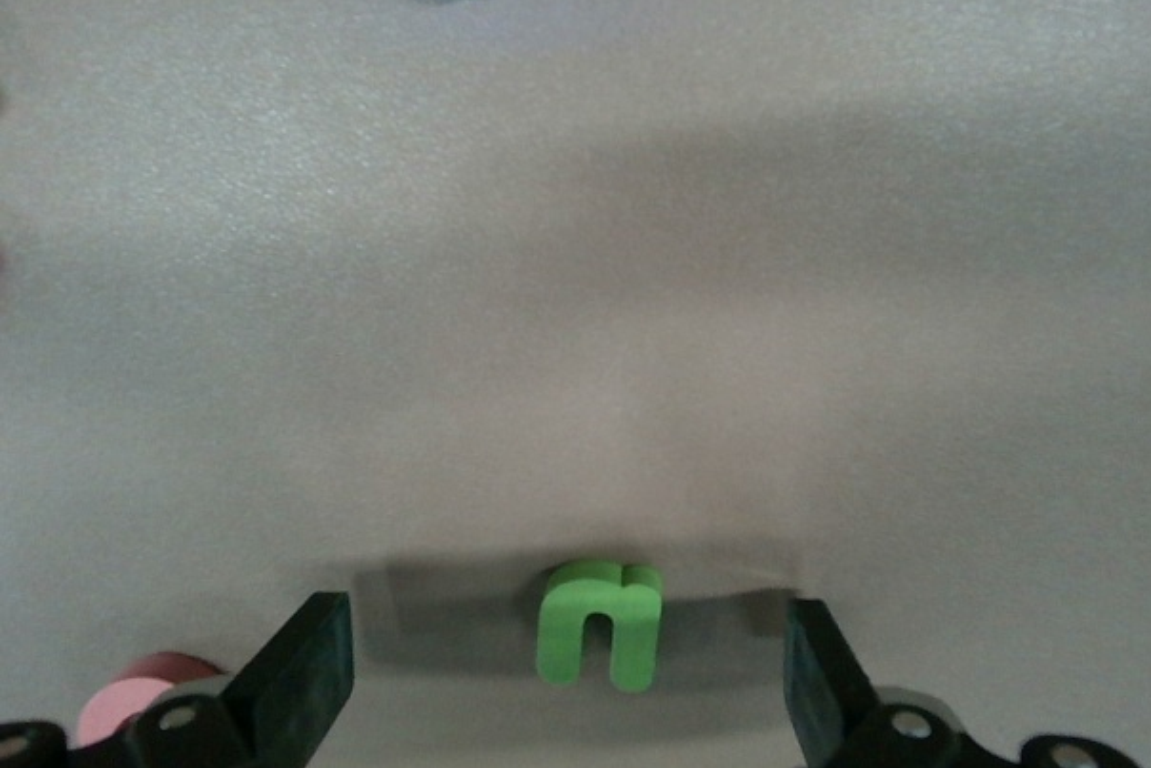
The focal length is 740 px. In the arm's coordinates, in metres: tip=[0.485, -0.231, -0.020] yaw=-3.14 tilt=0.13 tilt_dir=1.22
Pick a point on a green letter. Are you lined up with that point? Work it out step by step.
Green letter: pixel (582, 589)
Where the gripper would land: (569, 634)
Offset right in the picture ≈ 0.005 m
Offset up in the picture ≈ 0.022 m
Picture right, in the arm's axes = (cos(yaw), sin(yaw)) = (cos(-3.14), sin(-3.14)) = (-1.000, -0.002)
Picture up, in the arm's axes = (-sin(yaw), cos(yaw)) = (0.002, -1.000)
Move = offset right × picture right + offset up × picture up = 0.005 × (-1.000, -0.002) + 0.022 × (0.002, -1.000) = (-0.005, -0.022) m
Goal = tip + move = (0.485, -0.231) + (-0.005, -0.022) = (0.480, -0.253) m
Distance to move = √((-0.005)² + (-0.022)²) = 0.023 m
Lined up (within 0.02 m)? 0.023 ≥ 0.02, so no
